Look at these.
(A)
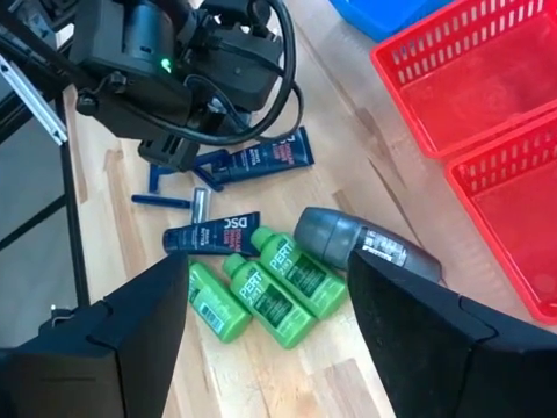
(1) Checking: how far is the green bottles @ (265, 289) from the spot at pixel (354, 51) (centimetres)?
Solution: 25.6cm
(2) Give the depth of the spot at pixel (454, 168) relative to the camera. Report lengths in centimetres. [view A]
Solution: 27.0cm
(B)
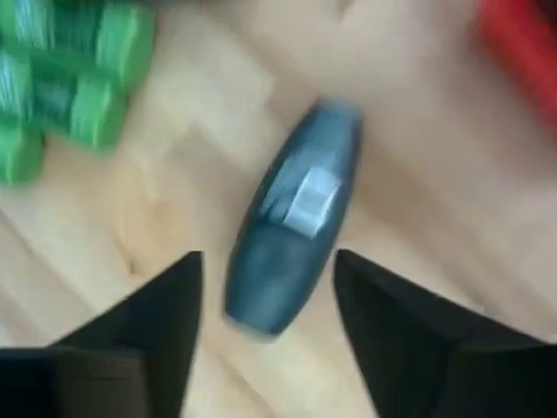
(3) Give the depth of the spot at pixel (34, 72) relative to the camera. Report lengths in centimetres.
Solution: 18.2cm
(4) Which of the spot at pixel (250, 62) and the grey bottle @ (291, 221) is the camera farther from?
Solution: the spot at pixel (250, 62)
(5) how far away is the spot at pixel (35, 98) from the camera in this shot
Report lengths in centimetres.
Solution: 18.3cm
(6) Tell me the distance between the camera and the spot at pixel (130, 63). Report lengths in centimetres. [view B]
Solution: 18.0cm
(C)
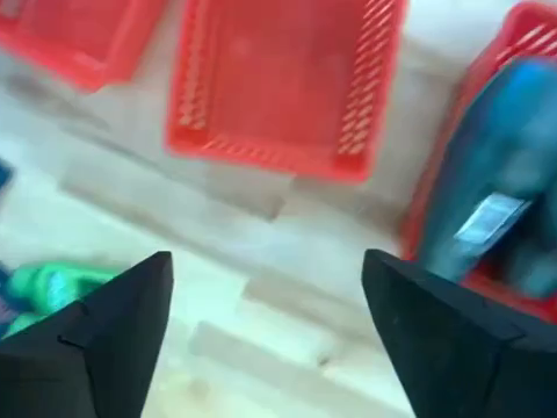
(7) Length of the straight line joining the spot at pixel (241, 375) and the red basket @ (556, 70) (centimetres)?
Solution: 25.3cm
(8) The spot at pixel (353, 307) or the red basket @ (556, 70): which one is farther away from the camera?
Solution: the spot at pixel (353, 307)
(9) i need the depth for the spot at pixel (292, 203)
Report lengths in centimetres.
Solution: 26.3cm
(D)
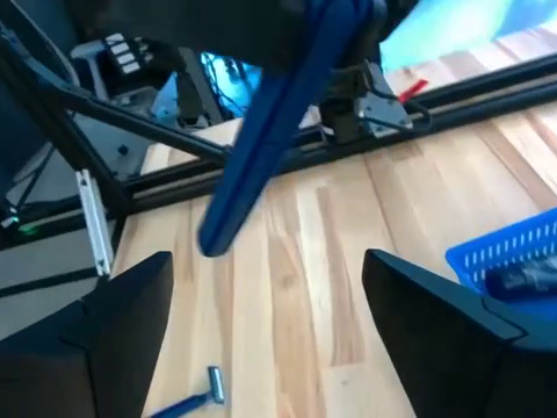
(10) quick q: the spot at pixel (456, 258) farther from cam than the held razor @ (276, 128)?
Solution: yep
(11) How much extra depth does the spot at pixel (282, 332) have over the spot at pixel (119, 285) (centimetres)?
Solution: 30.8cm
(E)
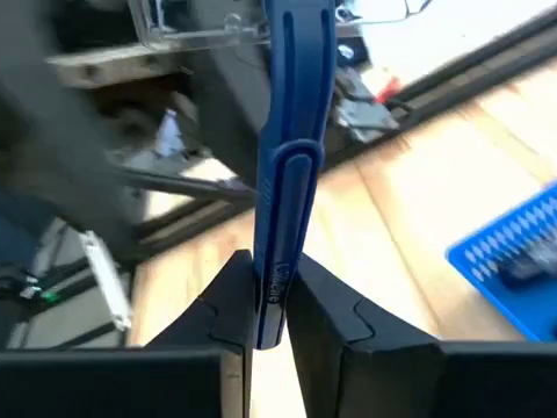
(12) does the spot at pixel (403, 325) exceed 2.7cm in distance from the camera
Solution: yep
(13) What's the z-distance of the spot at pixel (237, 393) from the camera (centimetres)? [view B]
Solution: 22.7cm
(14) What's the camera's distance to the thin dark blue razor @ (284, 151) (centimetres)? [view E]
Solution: 6.8cm
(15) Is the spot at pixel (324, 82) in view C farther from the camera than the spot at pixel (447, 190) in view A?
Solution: nope
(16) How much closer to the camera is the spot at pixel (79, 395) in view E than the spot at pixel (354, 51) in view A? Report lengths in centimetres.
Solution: 36.1cm
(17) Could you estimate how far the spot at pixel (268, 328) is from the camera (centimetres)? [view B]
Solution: 17.4cm
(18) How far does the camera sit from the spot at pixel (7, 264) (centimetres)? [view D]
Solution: 195.8cm
